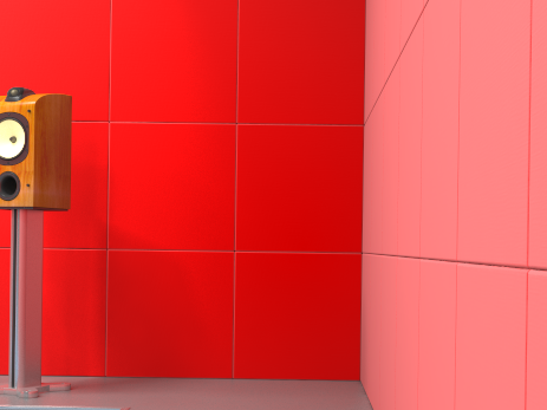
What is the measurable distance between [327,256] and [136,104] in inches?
37.7

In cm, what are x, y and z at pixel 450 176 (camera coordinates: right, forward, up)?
(28, 168, 5)

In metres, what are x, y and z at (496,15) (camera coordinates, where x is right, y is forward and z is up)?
(0.28, 1.30, 0.23)

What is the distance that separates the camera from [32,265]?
12.0 feet

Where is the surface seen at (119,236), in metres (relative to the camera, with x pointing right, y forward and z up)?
(-0.60, 4.11, -0.13)

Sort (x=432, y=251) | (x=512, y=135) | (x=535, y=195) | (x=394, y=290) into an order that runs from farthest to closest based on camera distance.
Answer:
(x=394, y=290)
(x=432, y=251)
(x=512, y=135)
(x=535, y=195)

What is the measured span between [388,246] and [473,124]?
56.0 inches

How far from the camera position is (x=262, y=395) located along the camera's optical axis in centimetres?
364

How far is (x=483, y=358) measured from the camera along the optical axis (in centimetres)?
134

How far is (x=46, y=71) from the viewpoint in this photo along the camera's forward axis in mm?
4151

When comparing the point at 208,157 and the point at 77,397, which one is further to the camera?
the point at 208,157

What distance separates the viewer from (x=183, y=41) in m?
4.14

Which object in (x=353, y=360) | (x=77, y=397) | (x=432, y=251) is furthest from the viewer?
(x=353, y=360)

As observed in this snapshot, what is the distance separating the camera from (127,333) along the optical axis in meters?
4.10

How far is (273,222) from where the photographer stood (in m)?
4.10

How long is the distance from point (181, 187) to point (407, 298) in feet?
6.32

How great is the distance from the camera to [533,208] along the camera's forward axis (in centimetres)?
107

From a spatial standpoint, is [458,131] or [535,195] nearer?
[535,195]

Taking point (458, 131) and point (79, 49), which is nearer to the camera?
point (458, 131)

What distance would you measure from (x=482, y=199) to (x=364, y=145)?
2697 mm

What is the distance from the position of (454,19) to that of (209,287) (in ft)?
8.39

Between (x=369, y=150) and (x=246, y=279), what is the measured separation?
2.43ft

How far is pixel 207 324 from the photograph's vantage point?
409 cm
